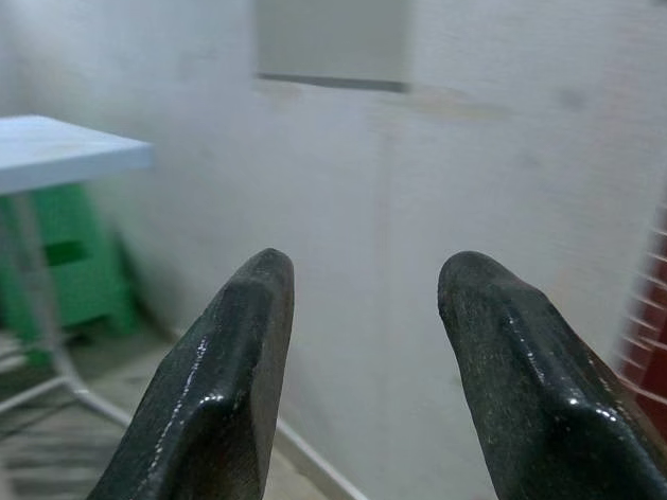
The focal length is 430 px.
Less than 40cm between the lens and pixel (192, 48)? (yes/no) no
quick check: pixel (489, 260) or pixel (156, 71) closer to cam? pixel (489, 260)
Pixel (635, 173) is it farther from camera than pixel (487, 135)? (yes/no) no
Judge whether pixel (523, 167) lies more than 90cm away from the camera. (yes/no) no
How far apart, point to point, are pixel (487, 135) and pixel (489, 260)? 39cm
